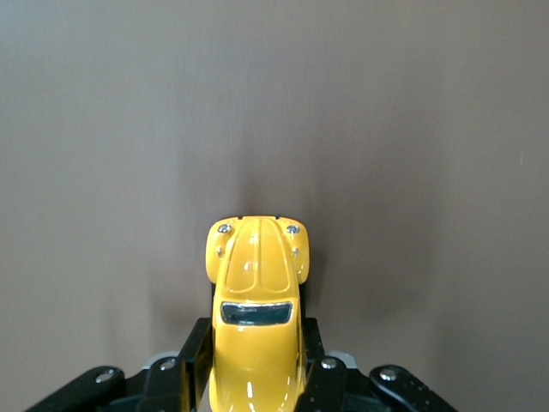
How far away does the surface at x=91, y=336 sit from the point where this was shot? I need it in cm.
Somewhere near 17cm.
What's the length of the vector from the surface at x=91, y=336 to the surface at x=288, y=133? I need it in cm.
It's about 14cm.
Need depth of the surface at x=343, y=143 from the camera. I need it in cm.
Roughly 16cm.
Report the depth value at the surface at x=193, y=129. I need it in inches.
6in.
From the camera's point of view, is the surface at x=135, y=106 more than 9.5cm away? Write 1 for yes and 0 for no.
1
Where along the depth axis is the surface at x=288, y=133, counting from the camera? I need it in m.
Roughly 0.16m from the viewpoint.
